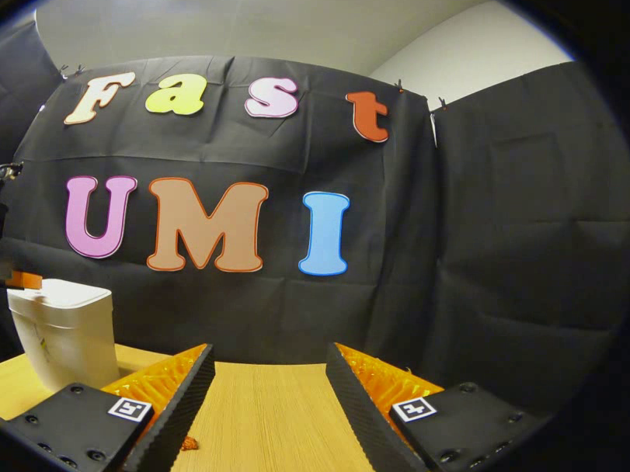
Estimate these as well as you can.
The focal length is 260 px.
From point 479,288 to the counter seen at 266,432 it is 84.2 cm.
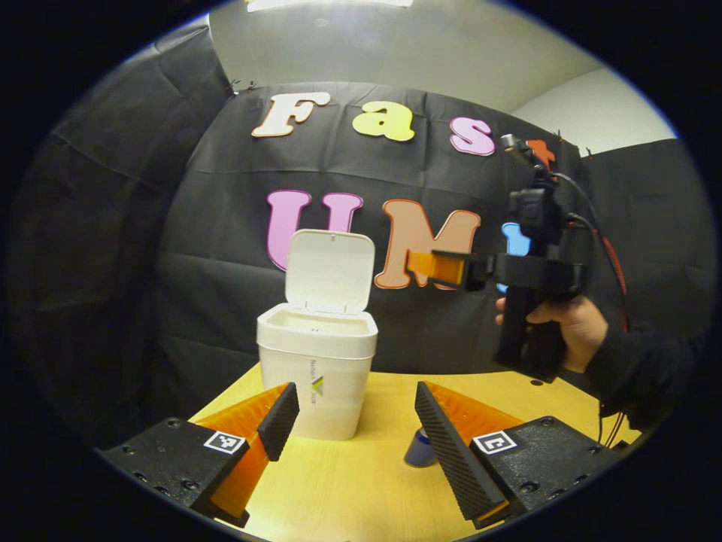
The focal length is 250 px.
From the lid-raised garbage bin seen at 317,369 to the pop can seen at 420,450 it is 23.5 cm.
